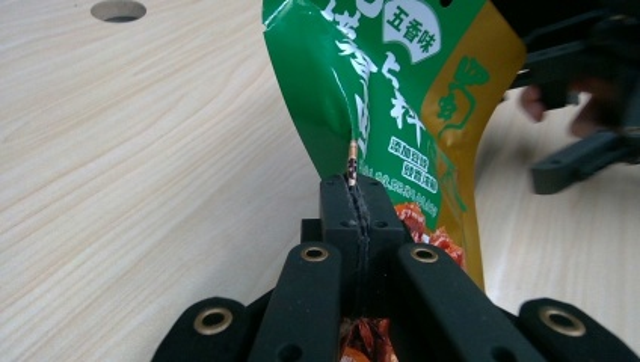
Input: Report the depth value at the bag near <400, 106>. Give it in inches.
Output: 5.9 in
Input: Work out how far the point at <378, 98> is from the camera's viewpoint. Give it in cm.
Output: 13.9 cm
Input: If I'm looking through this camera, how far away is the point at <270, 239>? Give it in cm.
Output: 19.8 cm
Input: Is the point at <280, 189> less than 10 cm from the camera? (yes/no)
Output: no
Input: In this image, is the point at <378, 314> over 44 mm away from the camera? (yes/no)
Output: yes
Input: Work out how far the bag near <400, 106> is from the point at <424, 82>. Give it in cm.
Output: 3.1 cm
